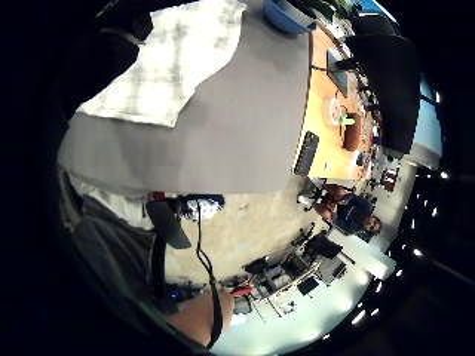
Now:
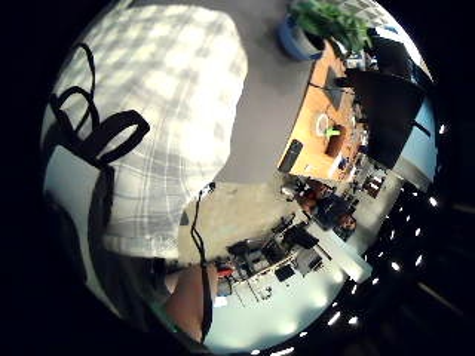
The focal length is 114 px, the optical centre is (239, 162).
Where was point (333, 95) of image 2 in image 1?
[338, 79]
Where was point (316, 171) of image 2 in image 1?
[336, 169]
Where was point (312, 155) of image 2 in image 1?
[329, 149]
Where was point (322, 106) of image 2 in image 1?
[330, 91]
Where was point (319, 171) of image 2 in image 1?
[339, 169]
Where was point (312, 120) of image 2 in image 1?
[324, 107]
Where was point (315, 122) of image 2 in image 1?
[327, 108]
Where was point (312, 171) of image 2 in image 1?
[331, 170]
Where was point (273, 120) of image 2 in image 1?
[280, 103]
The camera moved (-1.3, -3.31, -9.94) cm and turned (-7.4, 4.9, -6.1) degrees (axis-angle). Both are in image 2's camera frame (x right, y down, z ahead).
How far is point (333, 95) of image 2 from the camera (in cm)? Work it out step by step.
Same point in image 1: (338, 79)
Lens distortion: too large to triangulate
Depth by eye ≈ 46.4 cm
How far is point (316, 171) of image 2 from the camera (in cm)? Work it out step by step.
Same point in image 1: (336, 169)
Lens distortion: too large to triangulate
Depth by eye ≈ 68.3 cm
